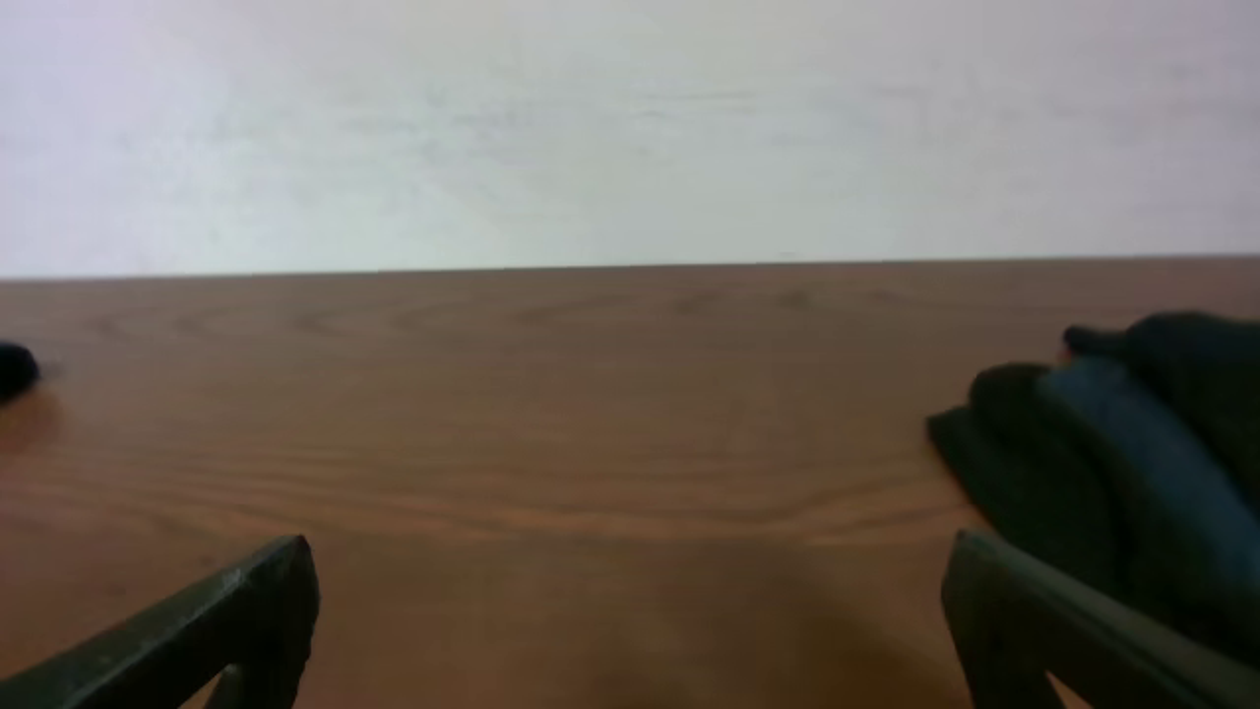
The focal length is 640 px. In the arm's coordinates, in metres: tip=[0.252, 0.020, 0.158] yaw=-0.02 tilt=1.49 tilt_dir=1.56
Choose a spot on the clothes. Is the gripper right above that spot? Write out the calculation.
Clothes: at (1123, 473)
Where the gripper would land: below the picture
Error right in the picture ≈ 0.238 m
Error up in the picture ≈ 0.184 m
Picture right, in the arm's axes = (cos(yaw), sin(yaw)) = (cos(-0.02), sin(-0.02)) = (1.000, -0.020)
Picture up, in the arm's axes = (-sin(yaw), cos(yaw)) = (0.020, 1.000)
Move = error right × picture right + error up × picture up = 0.238 × (1.000, -0.020) + 0.184 × (0.020, 1.000) = (0.242, 0.179) m
New position = tip + move = (0.252, 0.020) + (0.242, 0.179) = (0.494, 0.199) m
Distance to move = √(0.242² + 0.179²) = 0.301 m
Lined up (within 0.02 m)? 0.301 ≥ 0.02, so no
